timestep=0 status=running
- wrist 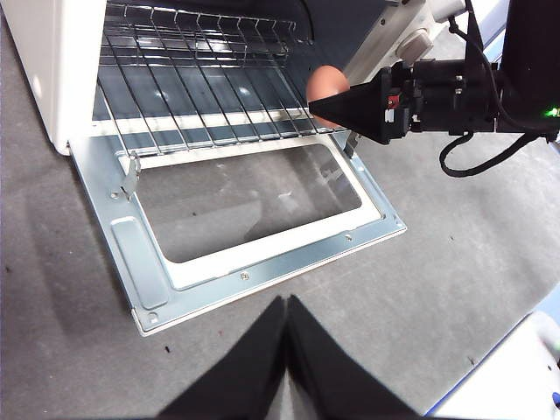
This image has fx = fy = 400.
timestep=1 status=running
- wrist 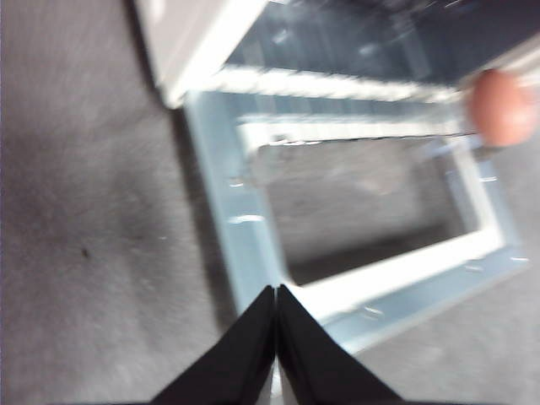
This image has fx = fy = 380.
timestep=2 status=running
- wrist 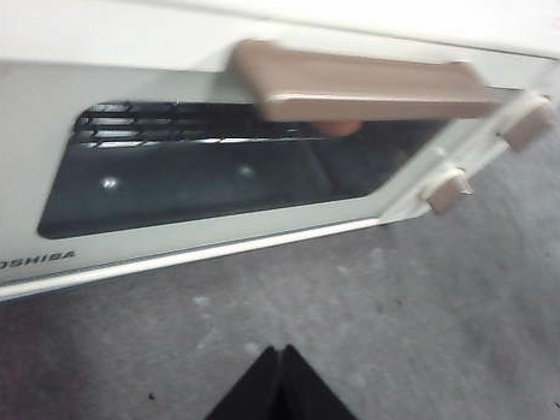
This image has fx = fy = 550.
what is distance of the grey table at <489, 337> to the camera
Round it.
Approximately 46 centimeters.
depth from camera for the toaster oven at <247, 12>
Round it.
Approximately 17 centimeters.
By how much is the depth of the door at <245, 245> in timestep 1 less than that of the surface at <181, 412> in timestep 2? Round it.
9 centimeters.
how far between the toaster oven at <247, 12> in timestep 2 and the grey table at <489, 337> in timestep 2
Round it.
Approximately 39 centimeters.
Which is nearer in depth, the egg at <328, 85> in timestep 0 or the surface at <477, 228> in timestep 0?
The egg at <328, 85> in timestep 0.
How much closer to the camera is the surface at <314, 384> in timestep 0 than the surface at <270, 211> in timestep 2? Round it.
25 centimeters.
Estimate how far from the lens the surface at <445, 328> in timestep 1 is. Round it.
Approximately 33 centimeters.
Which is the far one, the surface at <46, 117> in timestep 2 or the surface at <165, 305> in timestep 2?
The surface at <165, 305> in timestep 2.
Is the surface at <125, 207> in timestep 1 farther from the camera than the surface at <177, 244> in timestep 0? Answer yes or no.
No.
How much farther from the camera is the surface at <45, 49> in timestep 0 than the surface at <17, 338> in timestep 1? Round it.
8 centimeters.
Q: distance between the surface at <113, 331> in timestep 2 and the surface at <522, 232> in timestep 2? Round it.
Approximately 46 centimeters.
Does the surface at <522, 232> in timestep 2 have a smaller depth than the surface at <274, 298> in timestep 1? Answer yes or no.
No.
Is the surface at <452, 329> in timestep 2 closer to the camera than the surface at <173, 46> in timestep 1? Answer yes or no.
No.
